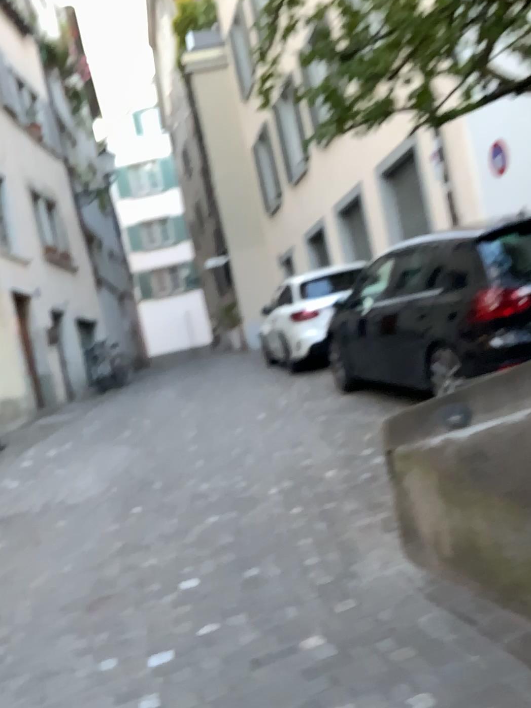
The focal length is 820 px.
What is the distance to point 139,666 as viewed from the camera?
9.87ft

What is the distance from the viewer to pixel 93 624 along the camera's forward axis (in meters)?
3.50

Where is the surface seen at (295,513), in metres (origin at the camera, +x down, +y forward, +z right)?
(0.86, 4.34, 0.16)

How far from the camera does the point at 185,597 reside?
3569 millimetres

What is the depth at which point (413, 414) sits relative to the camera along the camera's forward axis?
10.8 ft

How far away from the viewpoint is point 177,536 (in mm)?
4445

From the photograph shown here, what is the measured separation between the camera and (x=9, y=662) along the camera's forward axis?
3.31 metres

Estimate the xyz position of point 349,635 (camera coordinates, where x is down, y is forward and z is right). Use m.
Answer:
(1.00, 2.87, 0.30)

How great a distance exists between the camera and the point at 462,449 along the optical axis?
9.89ft

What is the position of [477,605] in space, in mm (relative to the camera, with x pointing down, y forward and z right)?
(897, 2871, 759)

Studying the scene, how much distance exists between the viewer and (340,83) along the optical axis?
3.52 m

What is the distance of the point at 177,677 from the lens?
286cm
